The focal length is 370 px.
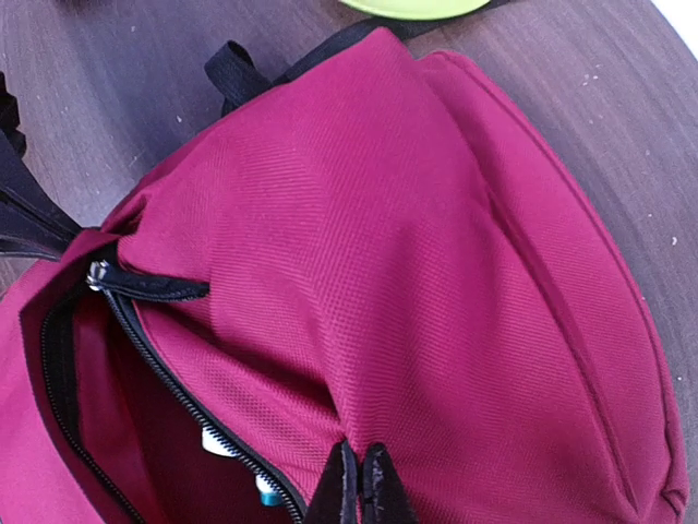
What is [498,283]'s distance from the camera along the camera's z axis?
0.396 feet

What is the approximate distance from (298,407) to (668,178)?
30.0 centimetres

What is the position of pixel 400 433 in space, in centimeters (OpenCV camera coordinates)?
(1.3, 4.9, 9.5)

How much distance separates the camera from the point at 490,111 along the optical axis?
144 millimetres

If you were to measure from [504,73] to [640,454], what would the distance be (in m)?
0.240

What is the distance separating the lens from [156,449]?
12.5 cm

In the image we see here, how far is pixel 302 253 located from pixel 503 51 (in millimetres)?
226

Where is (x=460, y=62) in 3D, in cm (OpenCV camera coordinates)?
(5.0, -9.3, 15.4)

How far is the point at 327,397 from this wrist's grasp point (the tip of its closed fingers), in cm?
1.9

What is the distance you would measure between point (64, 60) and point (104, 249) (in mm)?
286

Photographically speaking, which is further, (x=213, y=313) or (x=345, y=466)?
(x=213, y=313)

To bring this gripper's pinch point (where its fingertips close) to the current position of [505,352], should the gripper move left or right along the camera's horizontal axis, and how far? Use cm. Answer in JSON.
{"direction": "right", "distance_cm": 4.9}

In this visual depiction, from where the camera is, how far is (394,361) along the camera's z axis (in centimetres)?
9.4

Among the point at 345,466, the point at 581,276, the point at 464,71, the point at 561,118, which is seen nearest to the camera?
the point at 345,466

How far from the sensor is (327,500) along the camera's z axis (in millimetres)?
64

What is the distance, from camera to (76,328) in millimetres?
120

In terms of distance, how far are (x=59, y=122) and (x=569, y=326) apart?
0.396 metres

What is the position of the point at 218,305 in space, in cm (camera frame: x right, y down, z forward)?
(-4.2, 1.4, 10.8)

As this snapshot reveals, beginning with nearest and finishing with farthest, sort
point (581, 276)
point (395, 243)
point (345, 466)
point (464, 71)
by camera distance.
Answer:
point (345, 466), point (395, 243), point (581, 276), point (464, 71)

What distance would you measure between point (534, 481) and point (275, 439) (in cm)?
9.9

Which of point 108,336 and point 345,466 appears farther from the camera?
point 108,336

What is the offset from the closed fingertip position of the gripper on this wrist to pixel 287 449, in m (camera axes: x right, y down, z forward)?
(-0.022, 0.002, 0.007)

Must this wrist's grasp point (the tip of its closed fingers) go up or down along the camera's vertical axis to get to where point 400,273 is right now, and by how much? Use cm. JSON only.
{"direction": "up", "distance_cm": 5.1}

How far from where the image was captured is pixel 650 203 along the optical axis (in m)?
0.210

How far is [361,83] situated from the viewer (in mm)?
105

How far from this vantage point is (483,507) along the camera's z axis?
11.0 centimetres

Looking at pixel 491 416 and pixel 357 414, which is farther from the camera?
pixel 491 416
